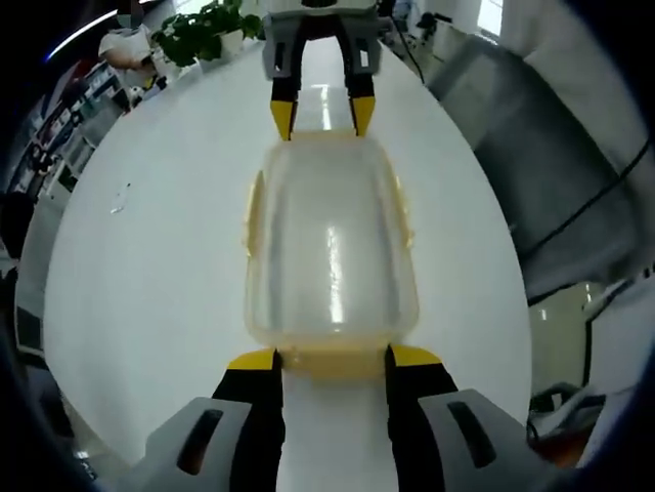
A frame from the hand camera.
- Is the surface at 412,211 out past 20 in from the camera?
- nope
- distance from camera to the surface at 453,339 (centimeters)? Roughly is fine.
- ~16 cm
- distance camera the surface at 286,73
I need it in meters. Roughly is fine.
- ~0.14 m
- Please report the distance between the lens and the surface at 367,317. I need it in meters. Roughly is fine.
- ~0.16 m
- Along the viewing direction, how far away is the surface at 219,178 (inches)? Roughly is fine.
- ~9 in
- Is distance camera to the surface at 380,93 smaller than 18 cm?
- nope
